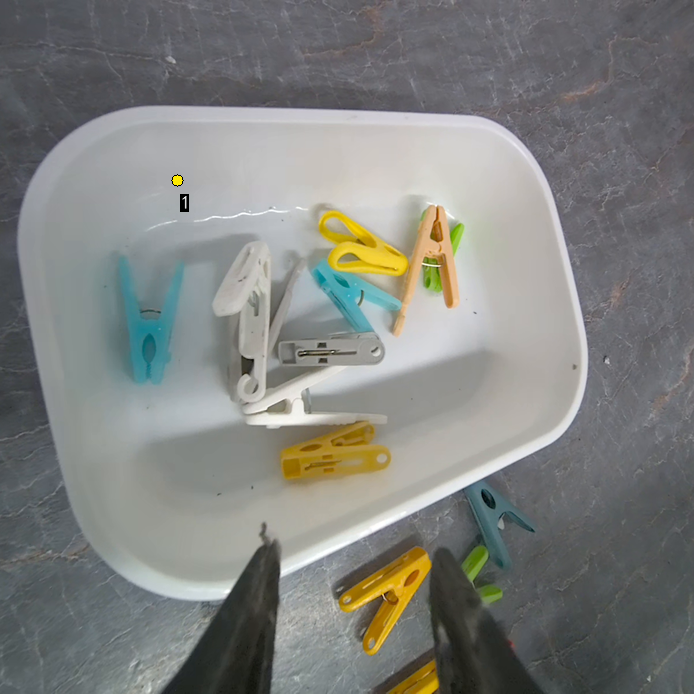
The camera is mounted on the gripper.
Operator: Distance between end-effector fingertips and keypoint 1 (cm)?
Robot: ~15.7 cm
